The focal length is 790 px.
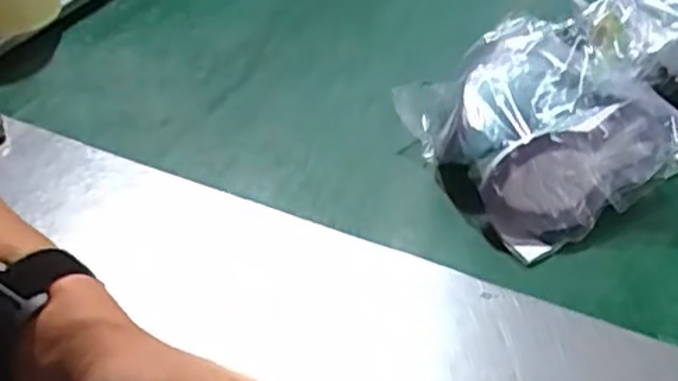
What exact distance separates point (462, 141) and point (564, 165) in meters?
0.08

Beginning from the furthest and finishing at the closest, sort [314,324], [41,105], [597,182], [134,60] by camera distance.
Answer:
[134,60] > [41,105] > [597,182] > [314,324]

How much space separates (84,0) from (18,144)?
257 millimetres

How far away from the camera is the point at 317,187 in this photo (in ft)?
2.08

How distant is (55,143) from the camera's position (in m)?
0.59

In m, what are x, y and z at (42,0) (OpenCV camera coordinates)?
(-0.248, -0.159, 0.679)

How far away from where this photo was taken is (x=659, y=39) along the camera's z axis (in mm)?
669

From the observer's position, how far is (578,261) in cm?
57.3

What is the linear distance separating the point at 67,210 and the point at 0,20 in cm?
23.4

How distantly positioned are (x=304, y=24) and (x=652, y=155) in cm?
36.8

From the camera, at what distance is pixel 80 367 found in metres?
0.33

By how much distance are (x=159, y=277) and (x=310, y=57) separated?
0.29m

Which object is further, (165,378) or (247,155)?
(247,155)

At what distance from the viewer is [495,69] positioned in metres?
0.65

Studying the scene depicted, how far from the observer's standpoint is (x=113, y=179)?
0.57 meters

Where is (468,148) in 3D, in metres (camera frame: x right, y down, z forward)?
(0.102, -0.033, 0.616)

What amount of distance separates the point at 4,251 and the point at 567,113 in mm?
423

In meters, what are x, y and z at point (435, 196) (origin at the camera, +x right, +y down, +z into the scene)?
(0.079, 0.004, 0.633)

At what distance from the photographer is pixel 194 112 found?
694mm

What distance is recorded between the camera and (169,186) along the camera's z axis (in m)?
0.57

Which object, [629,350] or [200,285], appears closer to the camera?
[629,350]

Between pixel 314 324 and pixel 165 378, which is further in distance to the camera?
pixel 314 324

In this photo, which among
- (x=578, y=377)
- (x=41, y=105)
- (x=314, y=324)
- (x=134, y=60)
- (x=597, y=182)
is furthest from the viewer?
(x=134, y=60)
